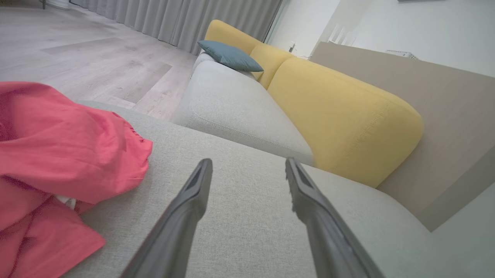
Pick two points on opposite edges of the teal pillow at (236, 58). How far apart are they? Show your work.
Actual size ≈ 65.0 cm
Edges: (197, 42), (263, 70)
Size in pixels = sqrt((263 - 197)^2 + (70 - 42)^2) = 72 px
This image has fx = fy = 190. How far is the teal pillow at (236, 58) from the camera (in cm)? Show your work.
Distance = focal length * actual size / size in pixels = 190 * 65.0 / 72 = 171.5 cm
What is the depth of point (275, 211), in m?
0.32
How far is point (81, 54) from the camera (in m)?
1.36
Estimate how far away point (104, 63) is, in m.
1.41
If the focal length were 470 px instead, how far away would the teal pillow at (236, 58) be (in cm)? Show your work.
Distance = focal length * actual size / size in pixels = 470 * 65.0 / 72 = 424.3 cm
